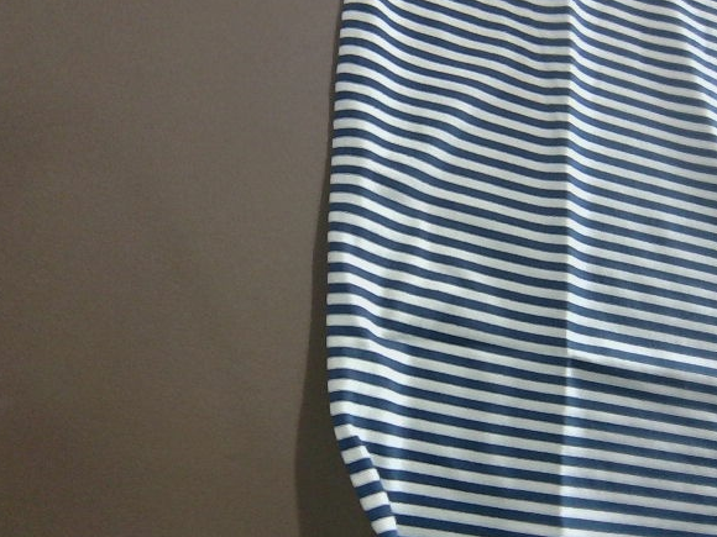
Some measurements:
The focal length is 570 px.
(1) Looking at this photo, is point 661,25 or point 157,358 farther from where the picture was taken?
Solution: point 661,25
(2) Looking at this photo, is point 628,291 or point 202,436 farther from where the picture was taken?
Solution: point 628,291
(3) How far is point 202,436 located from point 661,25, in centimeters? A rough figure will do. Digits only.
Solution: 23
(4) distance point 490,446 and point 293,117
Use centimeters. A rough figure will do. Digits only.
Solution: 12
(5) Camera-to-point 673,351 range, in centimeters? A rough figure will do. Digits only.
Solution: 21
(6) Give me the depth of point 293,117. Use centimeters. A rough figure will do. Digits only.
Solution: 18
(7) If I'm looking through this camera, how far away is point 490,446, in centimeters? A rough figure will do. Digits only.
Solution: 18
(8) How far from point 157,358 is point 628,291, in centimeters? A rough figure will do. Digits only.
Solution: 16
